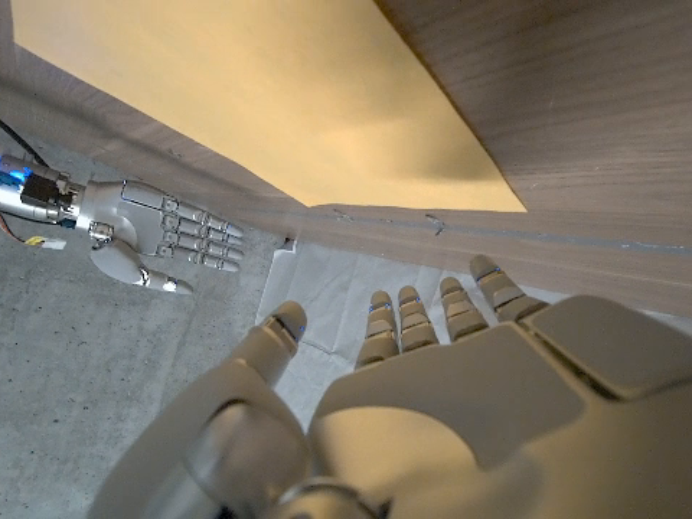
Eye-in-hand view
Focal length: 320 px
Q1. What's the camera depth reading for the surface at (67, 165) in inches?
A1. 29.8 inches

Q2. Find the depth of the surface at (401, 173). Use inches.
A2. 10.5 inches

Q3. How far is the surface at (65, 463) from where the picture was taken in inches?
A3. 31.9 inches

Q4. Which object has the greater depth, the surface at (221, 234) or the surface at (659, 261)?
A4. the surface at (221, 234)

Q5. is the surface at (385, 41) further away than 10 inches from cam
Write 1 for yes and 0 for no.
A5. 0

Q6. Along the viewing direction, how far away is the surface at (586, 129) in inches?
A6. 5.8 inches

